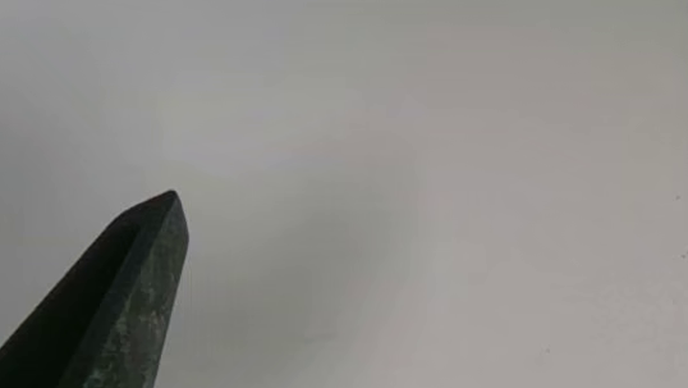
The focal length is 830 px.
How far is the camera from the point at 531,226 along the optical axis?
10.93 inches

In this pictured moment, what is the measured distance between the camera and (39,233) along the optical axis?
0.294 metres

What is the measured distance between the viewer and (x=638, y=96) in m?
0.287

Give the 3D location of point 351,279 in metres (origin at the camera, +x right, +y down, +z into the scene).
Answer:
(0.003, 0.029, 0.278)

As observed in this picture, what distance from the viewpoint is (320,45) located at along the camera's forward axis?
30.4 centimetres

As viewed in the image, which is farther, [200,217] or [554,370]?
[200,217]

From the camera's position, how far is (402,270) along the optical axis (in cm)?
27.8

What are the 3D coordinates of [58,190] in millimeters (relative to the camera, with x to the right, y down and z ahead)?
(-98, -1, 298)

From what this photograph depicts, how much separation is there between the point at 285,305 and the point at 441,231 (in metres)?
0.058

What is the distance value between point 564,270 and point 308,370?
3.61 inches

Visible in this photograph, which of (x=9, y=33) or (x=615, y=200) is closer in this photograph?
(x=615, y=200)

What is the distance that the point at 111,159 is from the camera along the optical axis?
299mm

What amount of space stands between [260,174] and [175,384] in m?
0.076

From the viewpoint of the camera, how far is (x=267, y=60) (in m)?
0.304

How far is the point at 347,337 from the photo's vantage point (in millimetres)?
273

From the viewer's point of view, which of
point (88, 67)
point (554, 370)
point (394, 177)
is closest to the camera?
point (554, 370)

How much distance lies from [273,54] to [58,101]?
7.8 cm

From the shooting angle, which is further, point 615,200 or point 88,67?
point 88,67

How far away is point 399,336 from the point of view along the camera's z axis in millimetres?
271

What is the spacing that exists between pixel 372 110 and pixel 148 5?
0.093 meters

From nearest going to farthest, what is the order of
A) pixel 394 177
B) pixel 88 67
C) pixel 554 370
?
1. pixel 554 370
2. pixel 394 177
3. pixel 88 67

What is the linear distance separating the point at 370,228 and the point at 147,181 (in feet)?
0.261

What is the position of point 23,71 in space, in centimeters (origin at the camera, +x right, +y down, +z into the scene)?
(-11.4, -4.4, 31.2)
